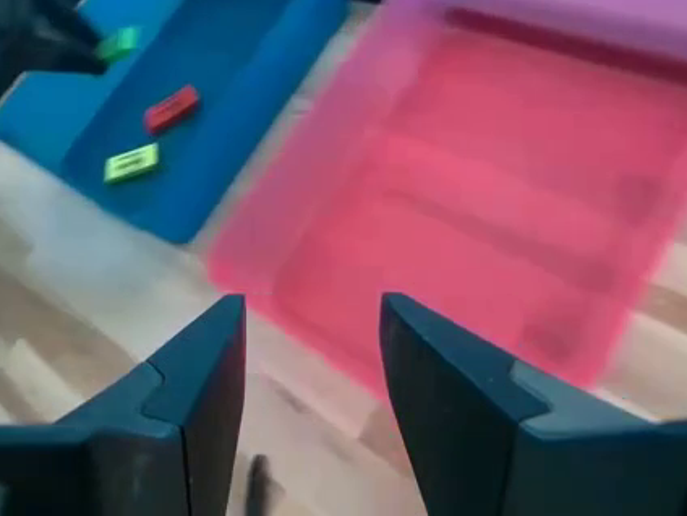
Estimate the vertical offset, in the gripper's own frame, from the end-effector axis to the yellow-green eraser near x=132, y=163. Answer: 1.8 inches down
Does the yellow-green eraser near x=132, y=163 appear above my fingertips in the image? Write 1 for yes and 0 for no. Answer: 1
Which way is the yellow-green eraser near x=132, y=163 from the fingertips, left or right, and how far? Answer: 4.8 inches left
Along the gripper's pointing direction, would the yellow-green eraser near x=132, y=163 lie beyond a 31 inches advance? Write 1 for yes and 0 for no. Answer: 0
